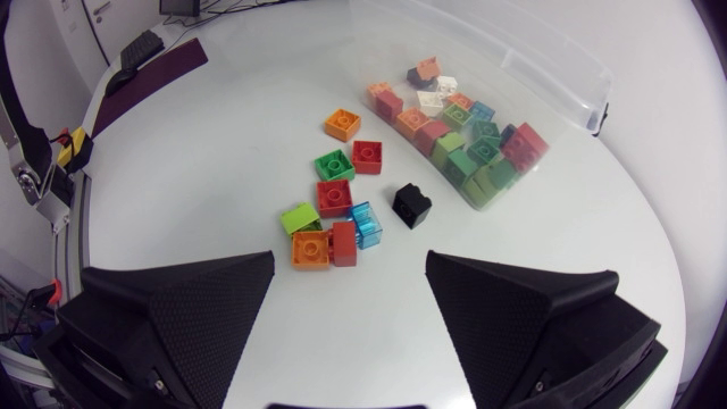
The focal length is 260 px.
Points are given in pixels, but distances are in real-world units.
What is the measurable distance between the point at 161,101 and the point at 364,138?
0.420m

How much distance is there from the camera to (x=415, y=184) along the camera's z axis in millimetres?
281

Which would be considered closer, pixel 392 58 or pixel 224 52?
pixel 392 58

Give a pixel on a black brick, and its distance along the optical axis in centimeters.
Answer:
(411, 202), 23.2 centimeters

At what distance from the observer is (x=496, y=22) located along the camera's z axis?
0.242 metres

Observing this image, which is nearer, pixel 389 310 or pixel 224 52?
pixel 389 310

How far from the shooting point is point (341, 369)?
0.181m

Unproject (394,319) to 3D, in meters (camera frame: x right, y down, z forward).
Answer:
(0.036, 0.112, 0.205)

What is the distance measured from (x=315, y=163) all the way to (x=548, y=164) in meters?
0.331

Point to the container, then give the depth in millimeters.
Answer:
[553, 71], 210 millimeters

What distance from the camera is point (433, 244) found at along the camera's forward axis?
24.3cm

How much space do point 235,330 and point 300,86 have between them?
0.381m

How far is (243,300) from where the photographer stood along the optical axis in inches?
2.88

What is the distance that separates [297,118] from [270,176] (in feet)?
0.327

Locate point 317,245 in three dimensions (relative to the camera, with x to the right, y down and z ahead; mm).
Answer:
(-31, 47, 218)

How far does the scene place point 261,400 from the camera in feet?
0.525

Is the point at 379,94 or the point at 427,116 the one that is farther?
the point at 379,94

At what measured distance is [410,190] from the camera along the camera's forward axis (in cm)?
24.0

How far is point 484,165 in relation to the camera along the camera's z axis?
0.712 ft
